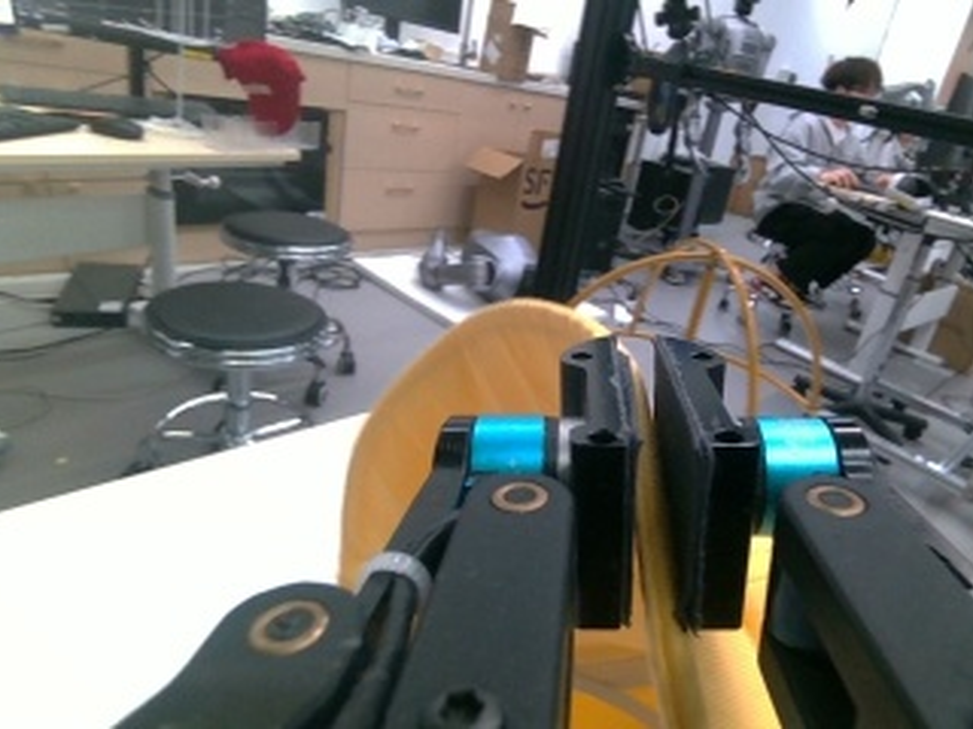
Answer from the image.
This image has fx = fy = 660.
Query: Would the hat make it through a 0.063m-wide passage?
A: Yes
B: No
Result: B: No
Query: What depth does the camera see the hat at?
A: 1.51m
B: 0.78m
Result: A: 1.51m
